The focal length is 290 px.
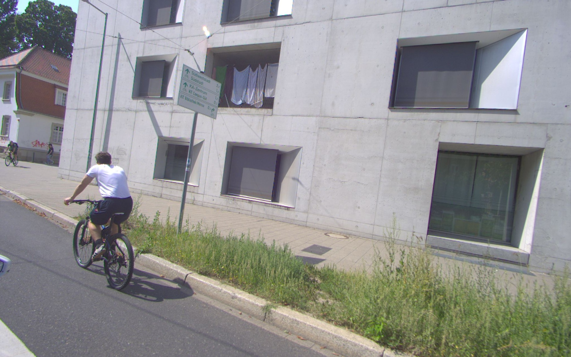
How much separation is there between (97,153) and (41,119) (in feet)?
60.9

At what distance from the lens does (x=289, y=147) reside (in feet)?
35.0

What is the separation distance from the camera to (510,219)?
9.04 meters

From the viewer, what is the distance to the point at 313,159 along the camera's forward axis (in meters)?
10.2

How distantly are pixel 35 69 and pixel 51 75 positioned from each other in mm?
1238

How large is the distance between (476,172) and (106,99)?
16944mm

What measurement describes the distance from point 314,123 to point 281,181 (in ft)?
7.89

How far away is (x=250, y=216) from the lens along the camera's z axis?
36.6 feet

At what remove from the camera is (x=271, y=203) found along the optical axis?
432 inches

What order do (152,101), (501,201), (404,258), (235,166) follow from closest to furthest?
(404,258)
(501,201)
(235,166)
(152,101)

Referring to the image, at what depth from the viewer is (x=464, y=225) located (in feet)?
31.4

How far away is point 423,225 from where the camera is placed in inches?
340

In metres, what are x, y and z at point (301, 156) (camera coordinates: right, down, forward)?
(0.51, -1.02, 10.36)

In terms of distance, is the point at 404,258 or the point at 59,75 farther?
the point at 59,75

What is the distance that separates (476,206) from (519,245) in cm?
155

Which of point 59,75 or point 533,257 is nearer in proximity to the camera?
point 533,257

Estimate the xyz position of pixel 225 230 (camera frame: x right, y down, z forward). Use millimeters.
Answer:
(-1655, 1145, 7949)

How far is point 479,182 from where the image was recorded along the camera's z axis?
372 inches

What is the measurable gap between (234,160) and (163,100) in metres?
4.73

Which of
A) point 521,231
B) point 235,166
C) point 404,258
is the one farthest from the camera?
point 235,166

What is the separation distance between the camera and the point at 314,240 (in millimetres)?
7965

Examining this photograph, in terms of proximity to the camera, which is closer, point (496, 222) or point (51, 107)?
point (496, 222)

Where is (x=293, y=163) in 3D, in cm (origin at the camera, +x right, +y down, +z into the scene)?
(23, -82, 1071)
